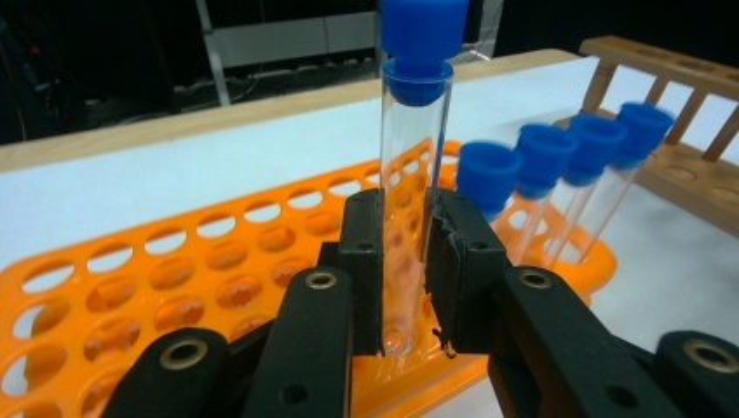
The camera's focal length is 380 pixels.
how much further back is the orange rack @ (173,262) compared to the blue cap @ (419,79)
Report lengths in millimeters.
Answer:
100
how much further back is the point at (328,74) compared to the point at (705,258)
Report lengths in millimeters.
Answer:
1885
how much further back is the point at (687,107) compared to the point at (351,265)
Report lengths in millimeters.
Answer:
215
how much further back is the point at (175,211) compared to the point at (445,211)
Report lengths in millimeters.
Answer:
172
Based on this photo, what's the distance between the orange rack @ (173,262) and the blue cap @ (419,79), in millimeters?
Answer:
143
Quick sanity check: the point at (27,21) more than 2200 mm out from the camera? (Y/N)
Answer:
N.
